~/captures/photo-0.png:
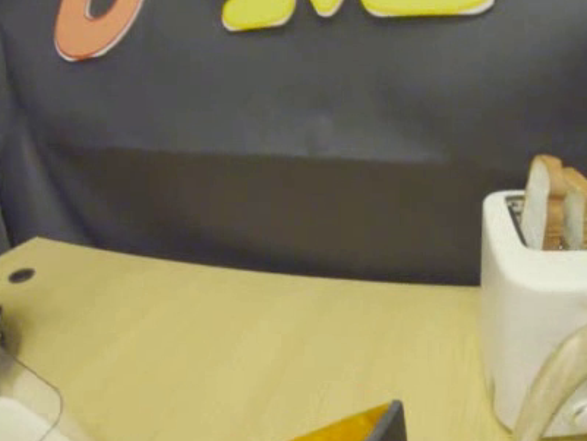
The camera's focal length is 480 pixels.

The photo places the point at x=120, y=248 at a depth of 0.850m.
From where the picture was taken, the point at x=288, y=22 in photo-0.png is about 0.542m away.
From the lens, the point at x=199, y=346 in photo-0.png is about 0.510m away.
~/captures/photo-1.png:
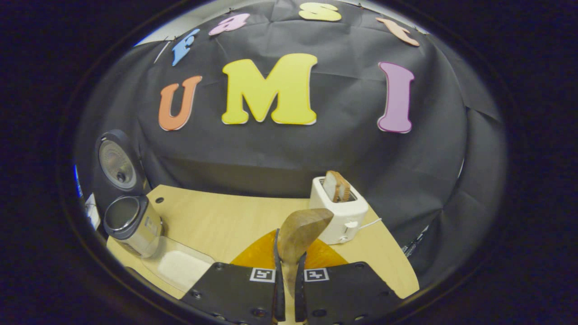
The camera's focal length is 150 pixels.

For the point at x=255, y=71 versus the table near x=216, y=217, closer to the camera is the point at x=255, y=71.
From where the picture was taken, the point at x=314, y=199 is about 0.492m away.
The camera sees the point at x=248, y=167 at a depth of 0.578m.
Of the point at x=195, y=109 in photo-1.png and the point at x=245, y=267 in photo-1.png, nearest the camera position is the point at x=245, y=267 in photo-1.png.
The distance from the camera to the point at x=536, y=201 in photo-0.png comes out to 0.346m.
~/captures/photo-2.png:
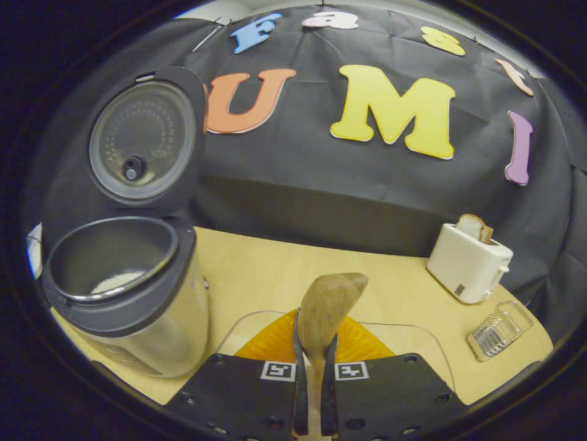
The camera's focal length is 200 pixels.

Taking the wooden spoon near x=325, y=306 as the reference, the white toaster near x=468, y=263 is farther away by 0.230m.
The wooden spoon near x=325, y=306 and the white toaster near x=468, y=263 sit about 0.454m from each other.
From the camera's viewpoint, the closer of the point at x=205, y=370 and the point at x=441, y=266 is the point at x=205, y=370.
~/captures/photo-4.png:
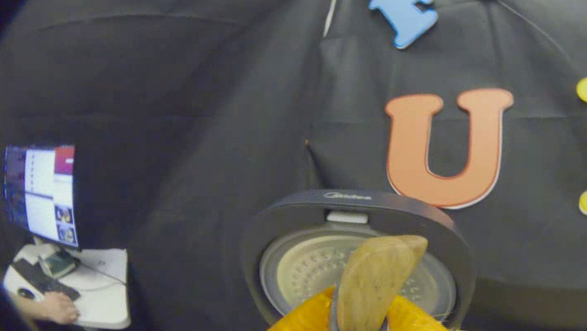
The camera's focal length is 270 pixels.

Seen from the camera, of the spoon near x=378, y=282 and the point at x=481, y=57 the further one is the point at x=481, y=57.
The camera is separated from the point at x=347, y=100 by 0.801m.
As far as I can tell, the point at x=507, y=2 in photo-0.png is 0.395m from the camera.
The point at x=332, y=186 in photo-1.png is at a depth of 0.427m.
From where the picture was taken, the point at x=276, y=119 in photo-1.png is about 0.473m away.
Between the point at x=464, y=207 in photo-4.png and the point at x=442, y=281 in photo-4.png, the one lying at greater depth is the point at x=464, y=207 in photo-4.png.
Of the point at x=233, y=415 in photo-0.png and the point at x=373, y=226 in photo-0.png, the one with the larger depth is the point at x=373, y=226 in photo-0.png.
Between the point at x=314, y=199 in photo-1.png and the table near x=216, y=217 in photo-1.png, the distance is 0.374m.
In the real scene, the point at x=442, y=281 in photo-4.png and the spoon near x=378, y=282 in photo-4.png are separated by 0.074m, point to point.
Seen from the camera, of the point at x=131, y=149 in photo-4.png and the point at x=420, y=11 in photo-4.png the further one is the point at x=131, y=149 in photo-4.png.
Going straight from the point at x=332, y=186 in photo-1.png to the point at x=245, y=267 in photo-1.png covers 0.395m.
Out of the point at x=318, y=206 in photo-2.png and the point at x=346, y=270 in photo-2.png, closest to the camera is the point at x=346, y=270 in photo-2.png.
